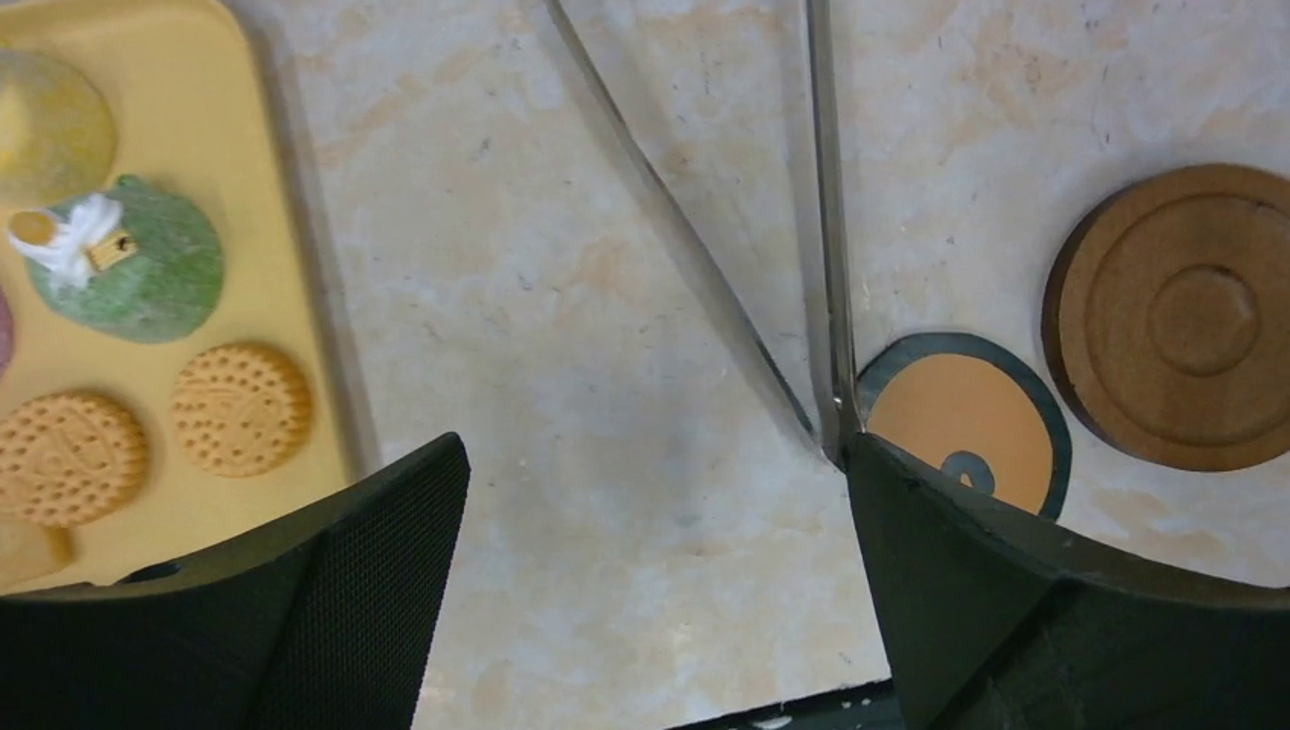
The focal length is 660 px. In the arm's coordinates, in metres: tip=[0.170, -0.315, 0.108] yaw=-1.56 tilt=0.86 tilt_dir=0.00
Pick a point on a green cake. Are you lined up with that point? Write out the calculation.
Green cake: at (127, 257)
Spot straight below the gripper: (652, 415)
Error right in the image ~ -0.172 m
Error up in the image ~ 0.053 m
Image right, in the arm's axes = (cos(yaw), sin(yaw)) = (cos(-1.56), sin(-1.56)) = (0.011, -1.000)
Image up, in the arm's axes = (-sin(yaw), cos(yaw)) = (1.000, 0.011)
Move = error right * image right + error up * image up = -0.172 * (0.011, -1.000) + 0.053 * (1.000, 0.011) = (0.051, 0.173) m
Goal = tip + move = (0.170, -0.315) + (0.051, 0.173) = (0.221, -0.142) m
Distance to move = sqrt(0.051**2 + 0.173**2) = 0.180 m
Lined up (within 0.02 m)? 0.180 >= 0.02, so no
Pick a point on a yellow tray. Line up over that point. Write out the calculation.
Yellow tray: at (163, 57)
Spot straight below the gripper: (652, 415)
Error right in the image ~ -0.180 m
Error up in the image ~ 0.130 m
Image right, in the arm's axes = (cos(yaw), sin(yaw)) = (cos(-1.56), sin(-1.56)) = (0.011, -1.000)
Image up, in the arm's axes = (-sin(yaw), cos(yaw)) = (1.000, 0.011)
Move = error right * image right + error up * image up = -0.180 * (0.011, -1.000) + 0.130 * (1.000, 0.011) = (0.128, 0.181) m
Goal = tip + move = (0.170, -0.315) + (0.128, 0.181) = (0.298, -0.134) m
Distance to move = sqrt(0.128**2 + 0.181**2) = 0.222 m
Lined up before moving (within 0.02 m)? 0.222 >= 0.02, so no
